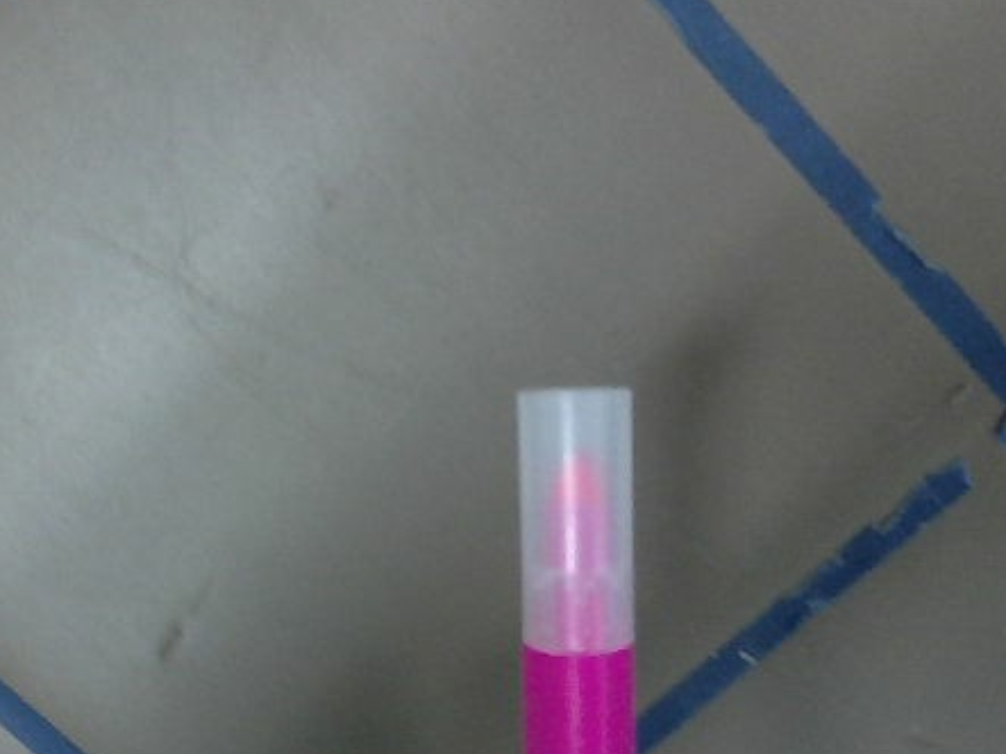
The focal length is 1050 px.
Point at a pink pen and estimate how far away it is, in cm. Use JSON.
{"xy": [573, 428], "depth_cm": 14.5}
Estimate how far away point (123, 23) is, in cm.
23.7
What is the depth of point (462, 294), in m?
0.249
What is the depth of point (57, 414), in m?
0.258
